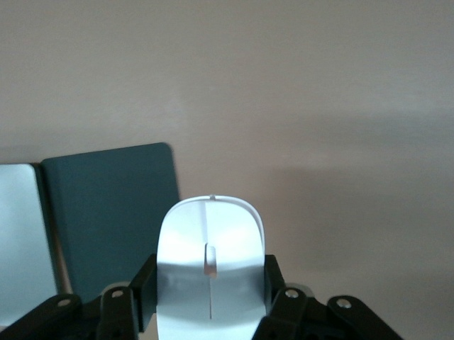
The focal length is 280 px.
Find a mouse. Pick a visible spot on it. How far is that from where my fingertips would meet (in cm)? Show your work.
Where the fingertips would meet: pixel (212, 276), depth ≈ 16.4 cm
Mouse: pixel (210, 256), depth ≈ 13.3 cm
Forward = object depth − fingertip depth = 13.3 − 16.4 = -3.1 cm
Right of the fingertips ≈ 0.1 cm
Down from the fingertips ≈ -2.2 cm
Distance = √(forward² + right² + down²) = √((-3.1)² + 0.1² + (-2.2)²) = 3.8 cm
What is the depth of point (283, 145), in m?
0.29
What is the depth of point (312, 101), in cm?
27.7
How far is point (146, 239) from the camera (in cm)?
32.1
